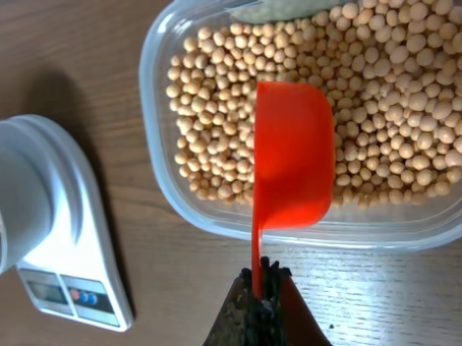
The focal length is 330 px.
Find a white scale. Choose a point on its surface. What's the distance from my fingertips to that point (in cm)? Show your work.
Where the fingertips would meet: pixel (252, 302), depth ~ 9.5 cm
White scale: pixel (67, 270), depth ~ 32.8 cm
Forward = object depth - fingertip depth = 32.8 - 9.5 = 23.3 cm
Right of the fingertips ~ -18.6 cm
Down from the fingertips ~ 5.4 cm
Straight-line distance = sqrt(forward**2 + right**2 + down**2) = sqrt(23.3**2 + (-18.6)**2 + 5.4**2) = 30.3 cm
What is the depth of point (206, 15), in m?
0.154
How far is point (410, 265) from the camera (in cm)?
20.3
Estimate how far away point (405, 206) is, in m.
0.147
